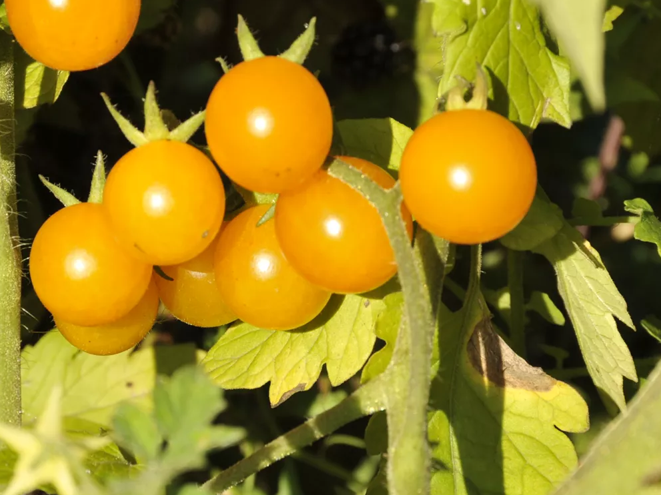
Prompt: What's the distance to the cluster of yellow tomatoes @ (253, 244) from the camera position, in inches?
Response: 8.9 in

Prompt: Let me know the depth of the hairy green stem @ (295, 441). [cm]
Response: 22.5 cm

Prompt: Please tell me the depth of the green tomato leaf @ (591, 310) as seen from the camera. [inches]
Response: 9.9 in

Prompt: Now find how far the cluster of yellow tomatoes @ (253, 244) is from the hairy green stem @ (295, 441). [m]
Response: 0.034 m

